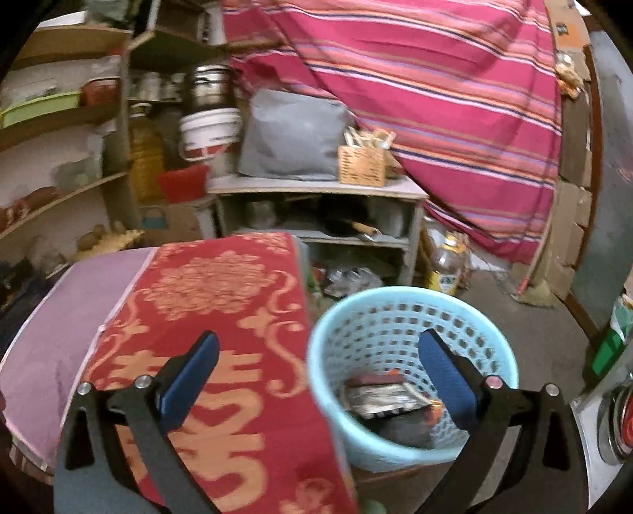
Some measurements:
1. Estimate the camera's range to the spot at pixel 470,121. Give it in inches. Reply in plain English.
Seen from the camera, the spot at pixel 470,121 lies at a depth of 32.3 inches.
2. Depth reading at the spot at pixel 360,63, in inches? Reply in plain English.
From the viewpoint of this photo, the spot at pixel 360,63 is 31.3 inches away.
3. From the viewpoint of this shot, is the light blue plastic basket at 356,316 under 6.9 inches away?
no
